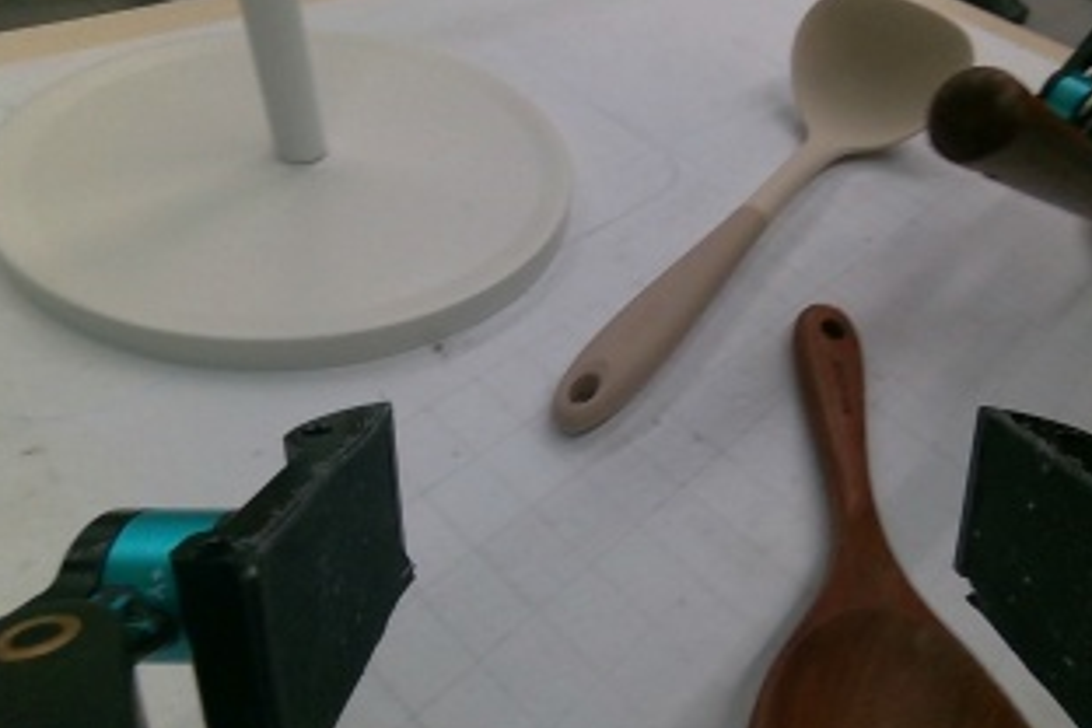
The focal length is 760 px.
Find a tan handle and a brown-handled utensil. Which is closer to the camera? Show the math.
Tan handle: at (635, 344), depth ≈ 24.3 cm
Brown-handled utensil: at (999, 134), depth ≈ 17.4 cm
Compare the depths: 17.4 < 24.3
Closer: brown-handled utensil
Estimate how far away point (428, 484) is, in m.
0.215
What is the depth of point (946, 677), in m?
0.187
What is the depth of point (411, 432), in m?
0.227
